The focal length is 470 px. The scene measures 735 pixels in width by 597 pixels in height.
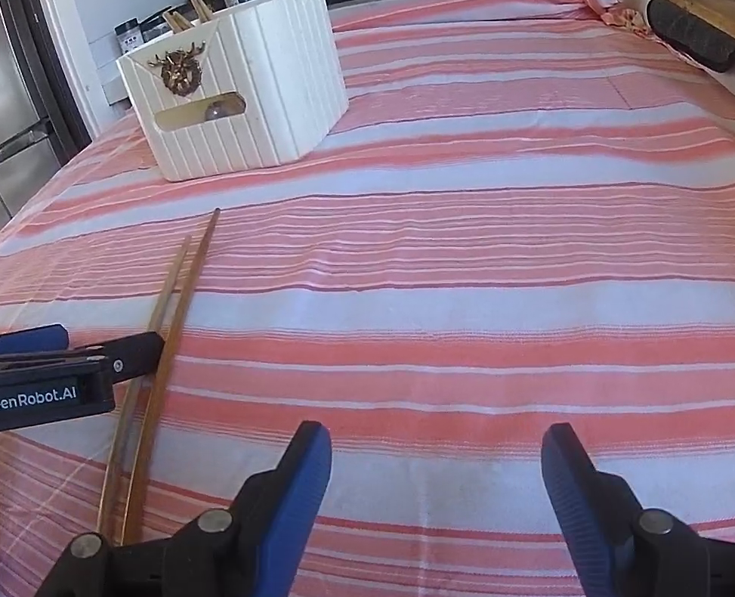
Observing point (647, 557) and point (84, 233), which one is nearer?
point (647, 557)

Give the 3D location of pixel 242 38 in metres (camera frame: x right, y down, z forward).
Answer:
(-0.090, -0.174, 0.272)

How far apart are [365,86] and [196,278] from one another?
0.286 m

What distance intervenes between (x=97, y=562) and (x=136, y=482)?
112 mm

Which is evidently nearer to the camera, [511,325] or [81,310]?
[511,325]

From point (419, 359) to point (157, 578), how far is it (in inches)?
5.04

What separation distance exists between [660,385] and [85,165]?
26.41 inches

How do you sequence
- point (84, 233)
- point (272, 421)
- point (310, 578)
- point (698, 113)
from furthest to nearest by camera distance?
point (84, 233) > point (698, 113) > point (272, 421) > point (310, 578)

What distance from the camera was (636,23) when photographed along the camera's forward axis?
47.8cm

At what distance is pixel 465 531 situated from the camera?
0.405 feet

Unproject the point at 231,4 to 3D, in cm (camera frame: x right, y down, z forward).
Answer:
(-40.6, -80.4, 106.4)

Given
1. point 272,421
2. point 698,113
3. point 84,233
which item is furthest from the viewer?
point 84,233

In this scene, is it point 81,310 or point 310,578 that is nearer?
point 310,578

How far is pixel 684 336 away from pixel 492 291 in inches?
3.28

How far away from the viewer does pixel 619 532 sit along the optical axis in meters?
0.065

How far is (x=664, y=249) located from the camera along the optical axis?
0.183m

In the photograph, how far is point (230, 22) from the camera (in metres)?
0.263

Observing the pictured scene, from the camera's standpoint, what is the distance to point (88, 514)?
0.504 ft

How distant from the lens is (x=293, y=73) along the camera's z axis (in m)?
0.307

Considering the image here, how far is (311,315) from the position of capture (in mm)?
209

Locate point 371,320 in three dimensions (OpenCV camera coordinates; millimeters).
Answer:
(2, 9, 199)

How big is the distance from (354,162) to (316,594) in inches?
10.39

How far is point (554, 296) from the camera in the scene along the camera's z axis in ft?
0.598
